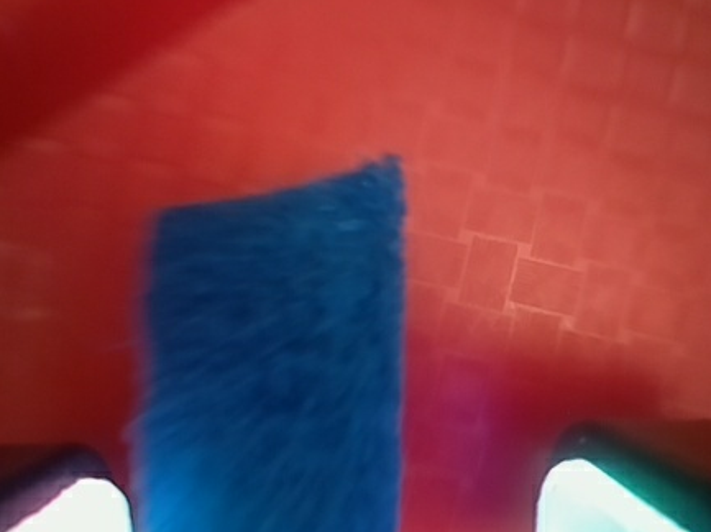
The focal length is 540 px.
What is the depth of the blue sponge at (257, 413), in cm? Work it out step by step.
Real span ≈ 4.4 cm
Opposite edges: (143, 413), (399, 413)
Span in the image = 399 - 143 = 256 px
Depth = focal length * real span / span in the image = 540 * 4.4 / 256 = 9.3 cm
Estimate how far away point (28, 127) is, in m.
0.093
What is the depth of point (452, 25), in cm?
9.9
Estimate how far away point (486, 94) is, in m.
0.099
